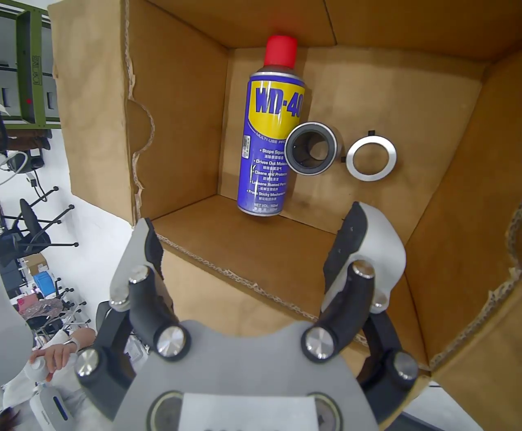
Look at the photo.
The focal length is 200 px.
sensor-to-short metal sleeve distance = 23.6 centimeters
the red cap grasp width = 3.2 centimeters
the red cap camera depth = 19.2 centimeters
